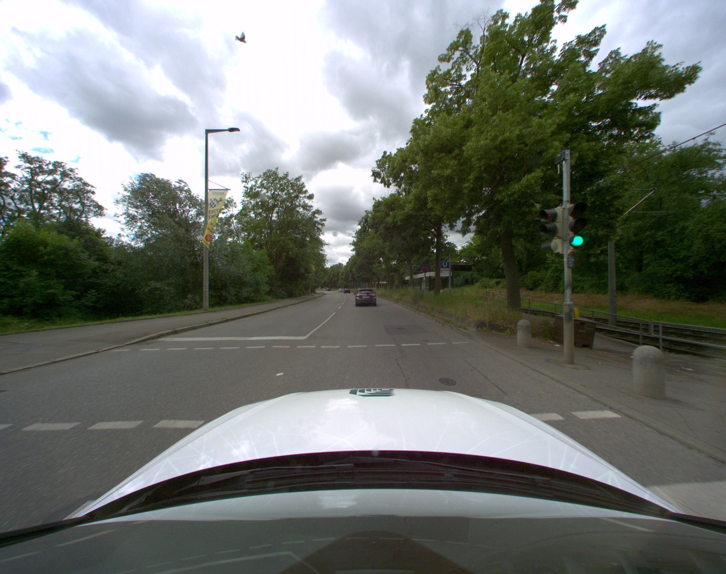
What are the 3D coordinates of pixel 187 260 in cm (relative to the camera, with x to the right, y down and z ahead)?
(-1284, -175, 1935)

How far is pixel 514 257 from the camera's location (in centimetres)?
1075

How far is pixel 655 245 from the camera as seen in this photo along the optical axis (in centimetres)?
1855

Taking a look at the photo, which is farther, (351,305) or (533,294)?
(533,294)

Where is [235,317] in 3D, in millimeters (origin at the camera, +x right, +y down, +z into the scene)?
(-7264, 1723, 14912)

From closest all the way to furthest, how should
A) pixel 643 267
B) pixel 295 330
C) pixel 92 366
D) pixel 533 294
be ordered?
pixel 92 366 → pixel 295 330 → pixel 643 267 → pixel 533 294

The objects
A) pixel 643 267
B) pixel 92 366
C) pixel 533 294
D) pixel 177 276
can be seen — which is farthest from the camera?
pixel 533 294

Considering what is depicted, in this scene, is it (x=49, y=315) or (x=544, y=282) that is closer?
(x=49, y=315)

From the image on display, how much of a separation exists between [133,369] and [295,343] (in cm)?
354

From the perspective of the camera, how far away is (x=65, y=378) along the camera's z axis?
16.2 feet

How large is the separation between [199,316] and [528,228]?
16.0m

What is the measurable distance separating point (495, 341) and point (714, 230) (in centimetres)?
1841

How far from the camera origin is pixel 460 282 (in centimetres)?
5698

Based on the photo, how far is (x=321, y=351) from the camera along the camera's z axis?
687 cm

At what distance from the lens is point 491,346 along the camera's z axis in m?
6.72

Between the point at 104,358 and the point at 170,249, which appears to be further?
the point at 170,249

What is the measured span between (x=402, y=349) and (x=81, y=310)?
86.2 ft

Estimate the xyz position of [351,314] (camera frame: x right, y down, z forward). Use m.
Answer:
(-1.00, 1.72, 16.28)

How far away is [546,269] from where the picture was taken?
102 feet

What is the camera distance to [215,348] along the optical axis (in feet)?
24.3

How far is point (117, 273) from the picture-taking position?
20039mm

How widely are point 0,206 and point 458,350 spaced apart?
5693 cm

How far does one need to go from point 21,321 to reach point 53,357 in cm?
1412
